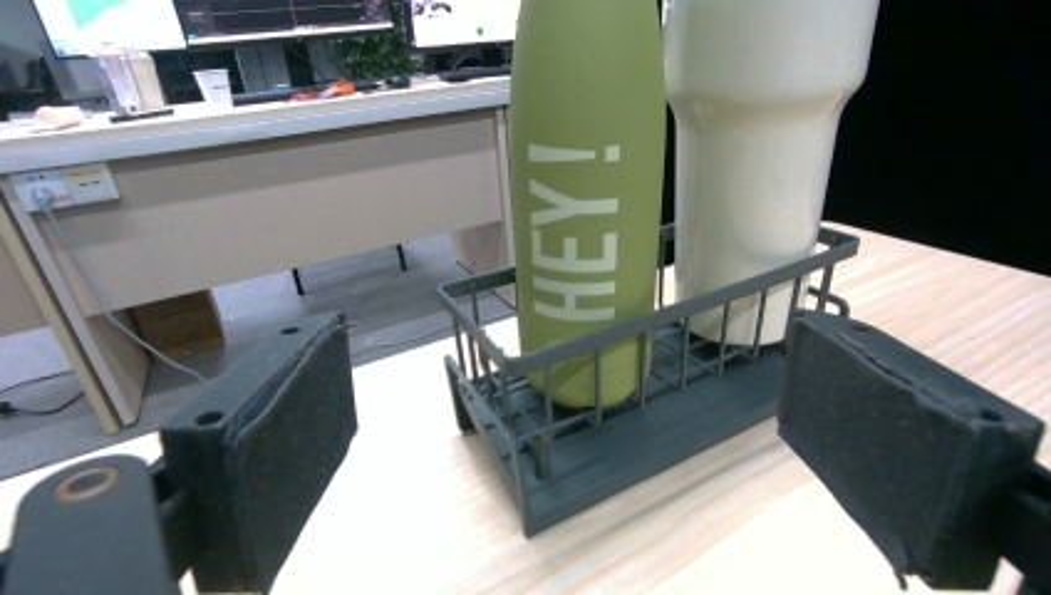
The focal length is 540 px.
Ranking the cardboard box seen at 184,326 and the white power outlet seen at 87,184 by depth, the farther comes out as the cardboard box.
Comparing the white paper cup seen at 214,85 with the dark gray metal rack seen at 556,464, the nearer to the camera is the dark gray metal rack.
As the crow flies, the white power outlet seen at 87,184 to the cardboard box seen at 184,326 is 64.5 cm.
